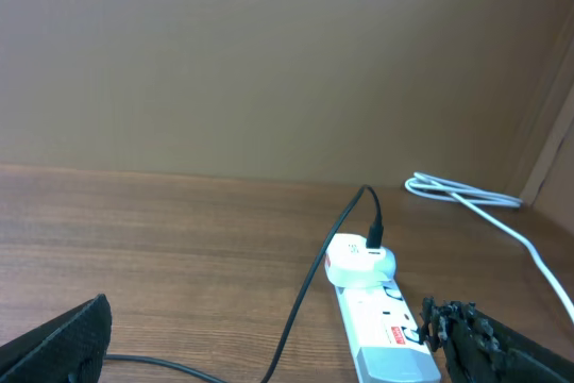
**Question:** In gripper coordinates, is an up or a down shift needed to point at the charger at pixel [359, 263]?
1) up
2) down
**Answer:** 2

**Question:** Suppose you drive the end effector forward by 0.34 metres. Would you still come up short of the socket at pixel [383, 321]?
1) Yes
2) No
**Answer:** 2

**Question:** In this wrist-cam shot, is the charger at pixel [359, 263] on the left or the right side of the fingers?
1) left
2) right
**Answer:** 2

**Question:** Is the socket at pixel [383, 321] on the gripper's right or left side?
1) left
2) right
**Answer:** 2

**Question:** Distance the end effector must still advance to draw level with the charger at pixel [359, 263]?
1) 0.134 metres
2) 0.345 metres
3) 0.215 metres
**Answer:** 3

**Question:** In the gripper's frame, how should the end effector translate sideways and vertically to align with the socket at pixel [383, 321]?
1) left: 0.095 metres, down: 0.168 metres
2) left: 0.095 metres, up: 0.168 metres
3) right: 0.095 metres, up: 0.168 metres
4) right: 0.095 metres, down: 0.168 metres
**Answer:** 4

